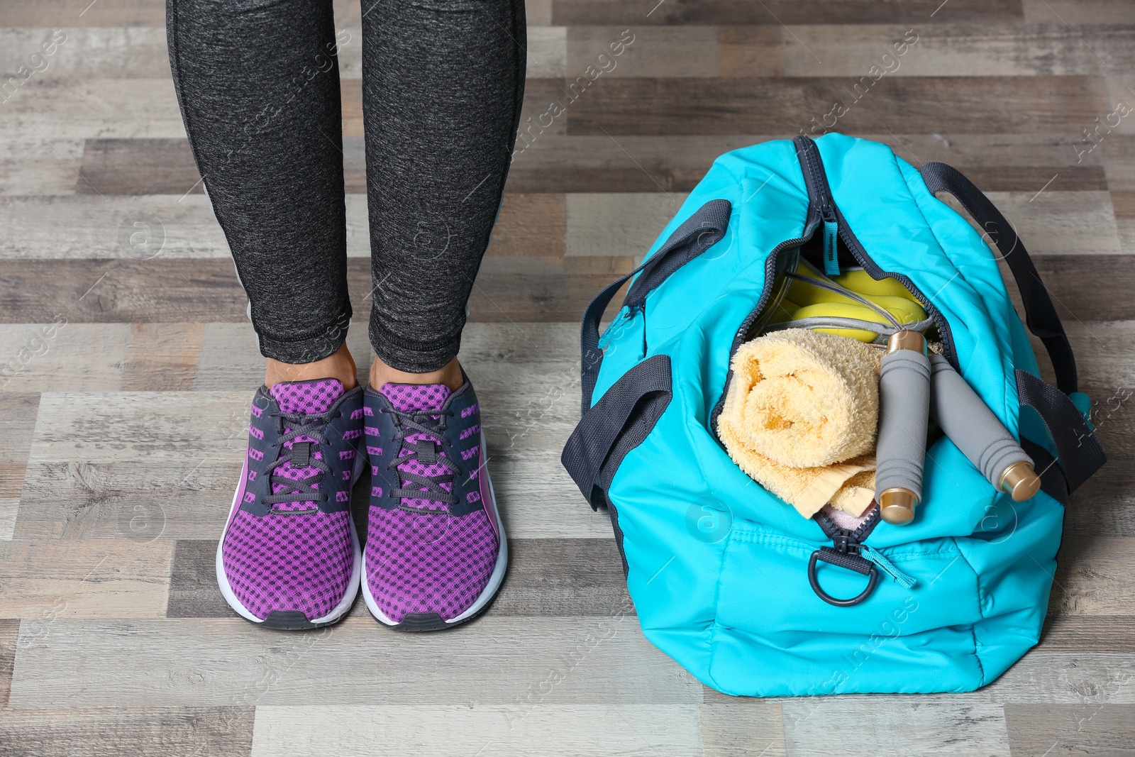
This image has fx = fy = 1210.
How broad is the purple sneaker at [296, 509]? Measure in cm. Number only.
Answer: 10.1
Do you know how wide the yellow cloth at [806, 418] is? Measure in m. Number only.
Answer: 0.118
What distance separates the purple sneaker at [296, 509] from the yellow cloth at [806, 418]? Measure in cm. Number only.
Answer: 44.5
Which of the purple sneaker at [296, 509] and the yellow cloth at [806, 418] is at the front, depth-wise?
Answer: yellow cloth
